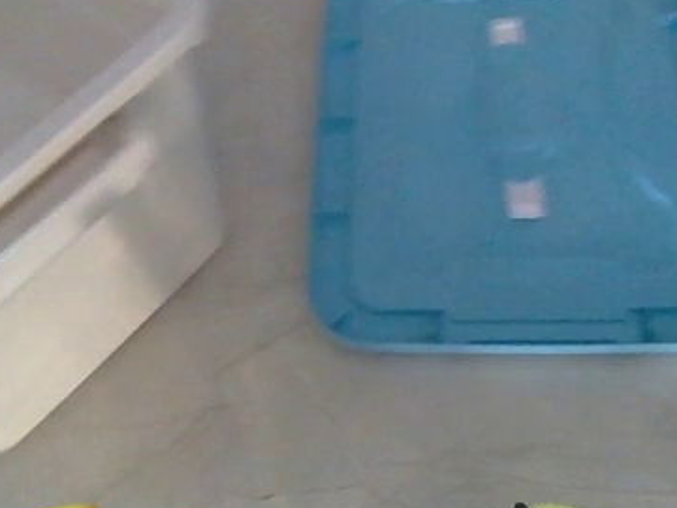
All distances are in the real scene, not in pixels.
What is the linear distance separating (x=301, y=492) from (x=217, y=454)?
48 millimetres

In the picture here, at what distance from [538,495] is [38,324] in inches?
9.59

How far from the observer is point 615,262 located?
0.401 meters

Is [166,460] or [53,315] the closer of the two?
[53,315]

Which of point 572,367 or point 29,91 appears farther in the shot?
point 29,91

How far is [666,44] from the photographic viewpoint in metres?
0.483

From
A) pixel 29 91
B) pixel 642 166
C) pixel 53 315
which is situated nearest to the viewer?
pixel 53 315

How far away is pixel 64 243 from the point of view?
0.261 meters

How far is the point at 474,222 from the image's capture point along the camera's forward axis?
0.424m

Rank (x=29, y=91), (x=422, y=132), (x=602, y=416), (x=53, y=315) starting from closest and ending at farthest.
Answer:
1. (x=53, y=315)
2. (x=602, y=416)
3. (x=422, y=132)
4. (x=29, y=91)

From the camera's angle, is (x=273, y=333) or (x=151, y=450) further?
(x=273, y=333)

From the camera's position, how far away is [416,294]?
0.404m

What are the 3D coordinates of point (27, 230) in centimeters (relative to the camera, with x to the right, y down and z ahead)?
(-11.3, -0.8, 26.2)

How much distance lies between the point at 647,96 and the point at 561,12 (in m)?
0.092

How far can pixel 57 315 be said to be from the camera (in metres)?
0.336

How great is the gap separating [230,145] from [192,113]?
141 millimetres

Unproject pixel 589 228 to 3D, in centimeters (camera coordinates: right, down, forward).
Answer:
(13.8, -1.4, 41.5)

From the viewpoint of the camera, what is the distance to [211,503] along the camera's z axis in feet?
1.174

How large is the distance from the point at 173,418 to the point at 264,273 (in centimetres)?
9.7

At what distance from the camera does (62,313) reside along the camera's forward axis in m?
0.339

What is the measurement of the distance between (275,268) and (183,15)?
0.564 feet

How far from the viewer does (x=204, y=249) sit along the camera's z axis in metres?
0.417

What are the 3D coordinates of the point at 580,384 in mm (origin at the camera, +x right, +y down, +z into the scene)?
(120, 65, 373)
